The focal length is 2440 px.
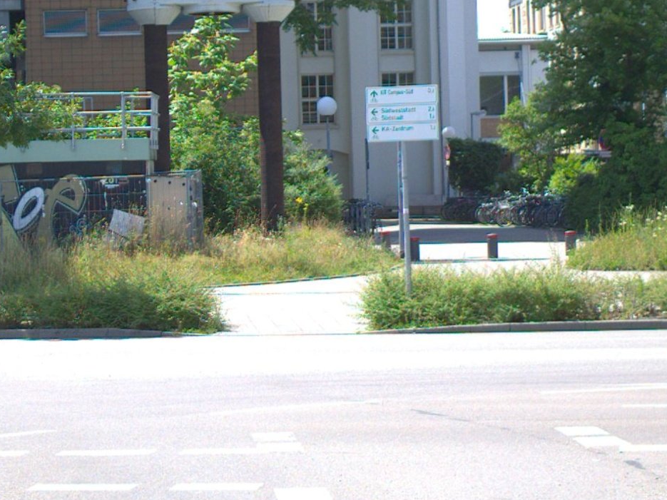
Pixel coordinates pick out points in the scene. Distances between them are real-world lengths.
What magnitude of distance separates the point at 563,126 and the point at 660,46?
458 centimetres

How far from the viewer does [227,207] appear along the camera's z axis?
55.7 meters

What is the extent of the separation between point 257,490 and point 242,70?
51.3m

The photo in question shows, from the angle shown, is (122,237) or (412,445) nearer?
(412,445)

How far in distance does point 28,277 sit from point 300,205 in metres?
10.6

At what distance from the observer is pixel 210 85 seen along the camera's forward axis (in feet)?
202

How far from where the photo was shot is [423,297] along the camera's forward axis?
3392 centimetres

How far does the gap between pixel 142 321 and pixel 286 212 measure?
57.6ft

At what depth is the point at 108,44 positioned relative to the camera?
72807 mm

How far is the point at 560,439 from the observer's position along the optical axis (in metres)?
14.4

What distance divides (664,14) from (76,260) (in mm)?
30752

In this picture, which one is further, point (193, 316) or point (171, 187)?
point (171, 187)

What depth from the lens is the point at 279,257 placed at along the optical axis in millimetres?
44732

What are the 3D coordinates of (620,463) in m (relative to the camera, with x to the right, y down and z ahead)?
(1.47, 1.09, 12.63)

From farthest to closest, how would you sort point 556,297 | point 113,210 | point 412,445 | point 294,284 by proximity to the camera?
point 113,210 > point 294,284 > point 556,297 > point 412,445

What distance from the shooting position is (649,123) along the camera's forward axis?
6882 cm

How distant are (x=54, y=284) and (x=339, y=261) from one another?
10611 millimetres

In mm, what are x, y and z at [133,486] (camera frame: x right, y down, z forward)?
(-997, 1174, 12192)

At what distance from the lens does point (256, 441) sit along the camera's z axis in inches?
573

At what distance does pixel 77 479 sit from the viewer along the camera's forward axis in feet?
40.9

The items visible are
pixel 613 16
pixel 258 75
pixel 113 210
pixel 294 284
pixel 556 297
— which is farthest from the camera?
pixel 613 16

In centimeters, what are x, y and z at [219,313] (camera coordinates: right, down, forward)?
(-162, 89, 3474)

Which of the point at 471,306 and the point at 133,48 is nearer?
the point at 471,306
